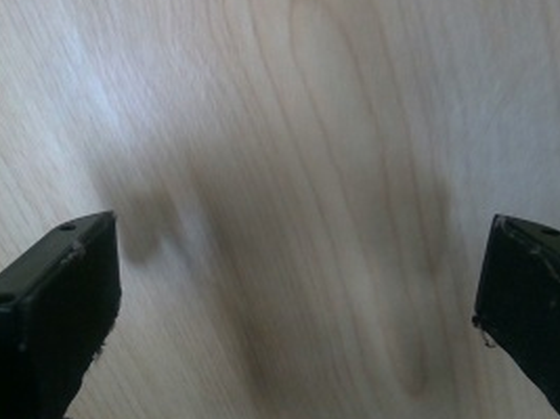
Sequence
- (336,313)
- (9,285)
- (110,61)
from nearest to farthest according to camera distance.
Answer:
1. (9,285)
2. (110,61)
3. (336,313)

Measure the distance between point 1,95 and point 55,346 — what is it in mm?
63

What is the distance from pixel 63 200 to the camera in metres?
0.106

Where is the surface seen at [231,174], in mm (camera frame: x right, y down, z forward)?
(-11, -8, 106)

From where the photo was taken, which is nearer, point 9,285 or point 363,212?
point 9,285

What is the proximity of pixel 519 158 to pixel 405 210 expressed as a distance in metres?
0.028

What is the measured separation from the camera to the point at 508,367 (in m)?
0.125

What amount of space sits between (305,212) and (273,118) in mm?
23

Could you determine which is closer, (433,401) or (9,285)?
(9,285)

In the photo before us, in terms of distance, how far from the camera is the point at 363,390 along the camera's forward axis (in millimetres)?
125

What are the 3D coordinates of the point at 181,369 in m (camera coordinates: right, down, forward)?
(-0.027, 0.043, 0.121)

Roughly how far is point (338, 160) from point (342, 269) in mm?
27

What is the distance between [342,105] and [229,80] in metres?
0.026

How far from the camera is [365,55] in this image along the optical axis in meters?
0.100

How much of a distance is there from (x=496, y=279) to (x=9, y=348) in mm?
84

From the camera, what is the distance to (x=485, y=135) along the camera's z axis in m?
0.106

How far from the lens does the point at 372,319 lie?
0.119 meters

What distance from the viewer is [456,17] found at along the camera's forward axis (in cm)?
9.8

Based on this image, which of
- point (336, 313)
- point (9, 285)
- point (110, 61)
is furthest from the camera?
point (336, 313)

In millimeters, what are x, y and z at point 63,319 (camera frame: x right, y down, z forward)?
(-34, 17, 70)

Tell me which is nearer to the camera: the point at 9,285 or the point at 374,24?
the point at 9,285

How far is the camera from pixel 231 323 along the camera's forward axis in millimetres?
117

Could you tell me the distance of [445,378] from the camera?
0.125 meters
